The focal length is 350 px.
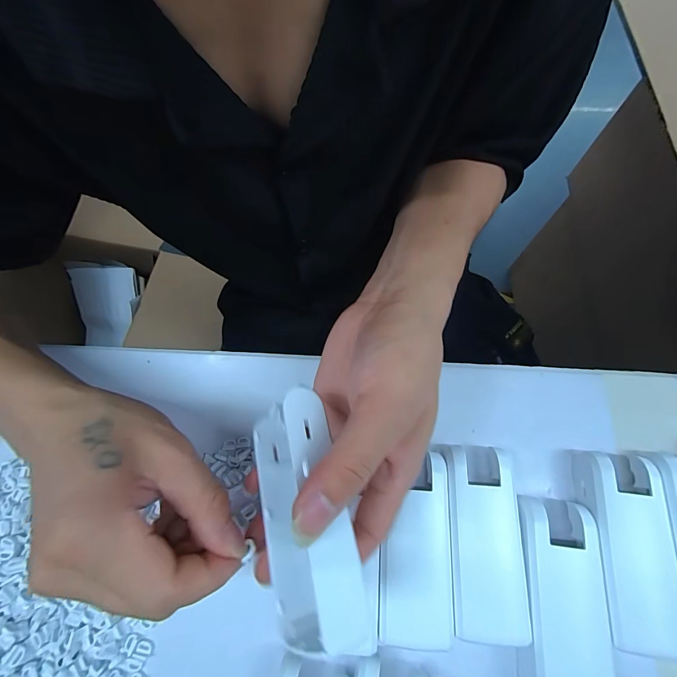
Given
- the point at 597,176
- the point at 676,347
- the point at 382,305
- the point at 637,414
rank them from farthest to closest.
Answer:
the point at 597,176 → the point at 676,347 → the point at 637,414 → the point at 382,305

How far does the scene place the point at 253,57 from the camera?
18.6 centimetres

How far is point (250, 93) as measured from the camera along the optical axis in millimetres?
208

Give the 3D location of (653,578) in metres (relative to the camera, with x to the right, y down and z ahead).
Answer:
(0.195, 0.148, 0.216)

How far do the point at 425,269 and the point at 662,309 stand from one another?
1.758 ft

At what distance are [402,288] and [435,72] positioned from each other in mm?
122

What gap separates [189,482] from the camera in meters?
0.170

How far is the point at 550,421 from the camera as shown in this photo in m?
0.258

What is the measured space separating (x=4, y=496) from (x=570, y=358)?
85.3 centimetres

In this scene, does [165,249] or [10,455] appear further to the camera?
[165,249]

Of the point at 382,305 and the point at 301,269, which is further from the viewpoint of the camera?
the point at 301,269

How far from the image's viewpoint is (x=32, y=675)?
0.690 ft

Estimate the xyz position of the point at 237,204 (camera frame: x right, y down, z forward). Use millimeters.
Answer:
(-76, -102, 264)

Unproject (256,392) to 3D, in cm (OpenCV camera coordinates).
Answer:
(-6.6, 4.4, 28.1)

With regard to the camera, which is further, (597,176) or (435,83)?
(597,176)

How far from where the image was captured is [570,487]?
0.802 feet

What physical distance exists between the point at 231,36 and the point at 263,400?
0.226 meters

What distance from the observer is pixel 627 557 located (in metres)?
0.228

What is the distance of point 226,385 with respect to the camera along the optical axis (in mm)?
283

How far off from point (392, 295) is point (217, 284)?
1.987 ft

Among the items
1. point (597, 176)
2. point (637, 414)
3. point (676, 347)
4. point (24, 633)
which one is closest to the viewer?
point (24, 633)

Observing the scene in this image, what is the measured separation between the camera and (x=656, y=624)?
208 mm

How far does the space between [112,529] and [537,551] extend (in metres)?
0.230
